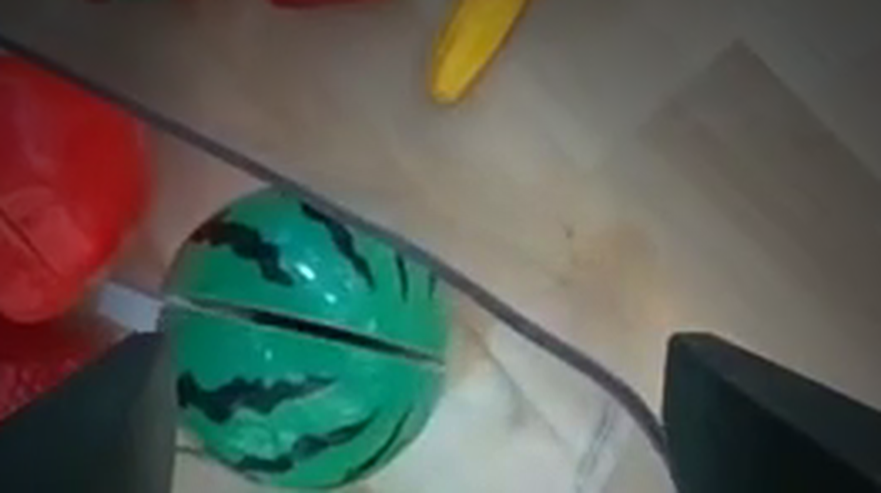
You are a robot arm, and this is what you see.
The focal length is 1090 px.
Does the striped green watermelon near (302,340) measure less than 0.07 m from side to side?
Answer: Yes
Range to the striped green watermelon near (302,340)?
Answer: Around 0.203 m
